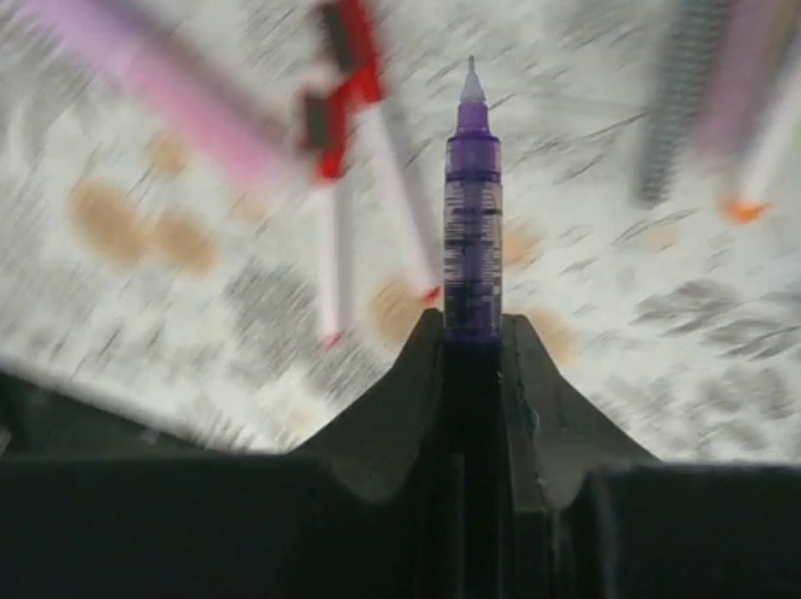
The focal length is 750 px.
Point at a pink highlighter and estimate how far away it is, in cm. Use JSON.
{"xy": [71, 2], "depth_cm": 24.2}
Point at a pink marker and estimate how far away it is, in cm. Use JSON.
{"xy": [746, 24], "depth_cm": 18.3}
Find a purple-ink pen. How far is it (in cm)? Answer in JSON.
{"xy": [462, 186], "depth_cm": 11.9}
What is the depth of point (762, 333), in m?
0.226
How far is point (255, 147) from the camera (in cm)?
25.1
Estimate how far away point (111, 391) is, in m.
0.375
